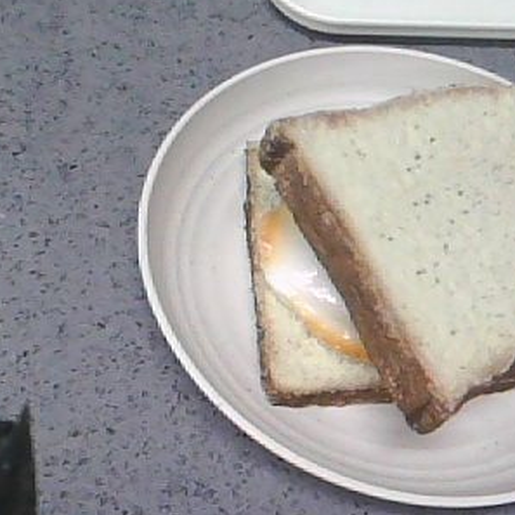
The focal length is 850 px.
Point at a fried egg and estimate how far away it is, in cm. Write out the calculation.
Location: (302, 285)
Edge pixels: (259, 217), (342, 353)
Size in pixels = sqrt((342 - 259)^2 + (353 - 217)^2) = 159 px
Real size ≈ 5.8 cm
Depth = focal length * real size / size in pixels = 850 * 5.8 / 159 = 31.0 cm
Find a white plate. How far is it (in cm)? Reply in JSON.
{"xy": [495, 453], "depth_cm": 29.1}
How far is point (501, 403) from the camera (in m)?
0.31
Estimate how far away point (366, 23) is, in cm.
39.4
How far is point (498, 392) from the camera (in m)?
0.31
